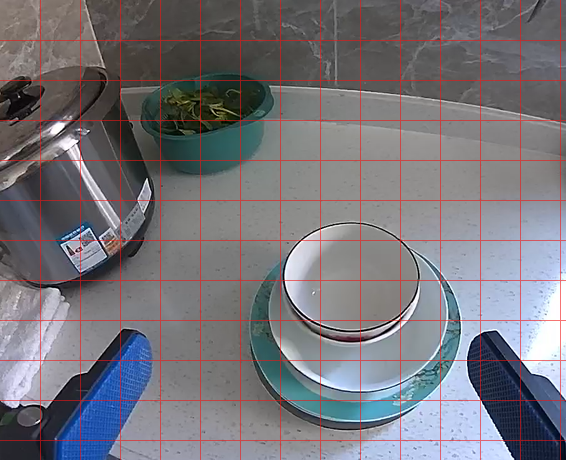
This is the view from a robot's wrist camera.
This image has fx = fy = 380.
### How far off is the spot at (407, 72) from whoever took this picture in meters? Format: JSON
{"result_m": 0.508}

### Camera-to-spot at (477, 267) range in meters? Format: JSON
{"result_m": 0.428}

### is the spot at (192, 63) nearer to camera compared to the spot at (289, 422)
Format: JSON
{"result": false}

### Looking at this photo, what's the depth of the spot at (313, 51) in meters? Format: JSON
{"result_m": 0.513}

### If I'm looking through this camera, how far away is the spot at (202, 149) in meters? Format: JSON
{"result_m": 0.511}

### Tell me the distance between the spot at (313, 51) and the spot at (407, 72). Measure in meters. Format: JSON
{"result_m": 0.141}

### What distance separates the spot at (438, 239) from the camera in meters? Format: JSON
{"result_m": 0.462}

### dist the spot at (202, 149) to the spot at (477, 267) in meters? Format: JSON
{"result_m": 0.390}

